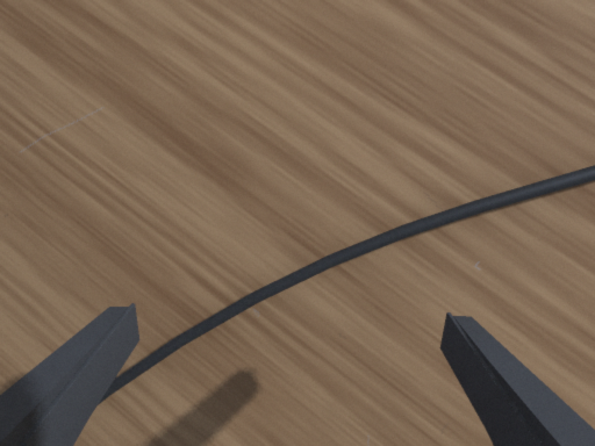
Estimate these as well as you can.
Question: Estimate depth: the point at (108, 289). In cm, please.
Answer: 15.3

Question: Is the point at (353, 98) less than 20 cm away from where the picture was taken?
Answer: Yes.

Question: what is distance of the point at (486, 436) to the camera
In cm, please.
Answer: 13.0

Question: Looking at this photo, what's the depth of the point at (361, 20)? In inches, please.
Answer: 5.1

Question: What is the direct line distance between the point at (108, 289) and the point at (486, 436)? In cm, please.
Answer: 15.4

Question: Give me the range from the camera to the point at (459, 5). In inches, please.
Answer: 4.9

